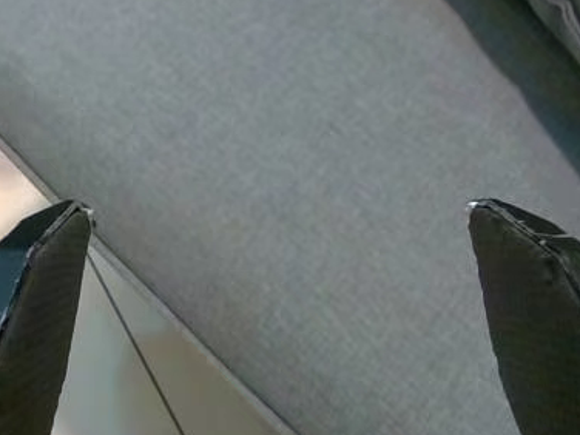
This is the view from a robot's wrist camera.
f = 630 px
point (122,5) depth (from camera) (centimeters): 36
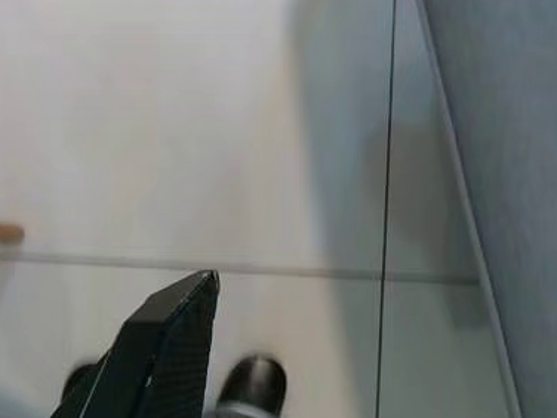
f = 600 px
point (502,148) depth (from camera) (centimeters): 30
